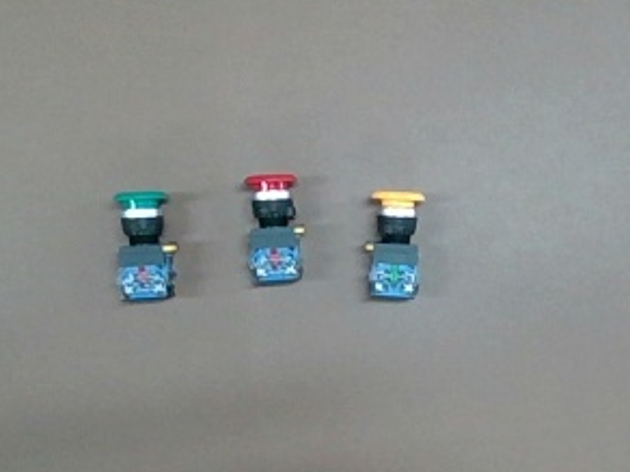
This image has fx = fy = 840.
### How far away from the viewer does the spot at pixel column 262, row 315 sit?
25.0 in

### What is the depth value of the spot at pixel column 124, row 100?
25.6 in

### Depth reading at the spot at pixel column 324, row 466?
24.7 in

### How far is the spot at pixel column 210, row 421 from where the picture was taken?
25.0 in

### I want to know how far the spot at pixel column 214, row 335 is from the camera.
25.1 in

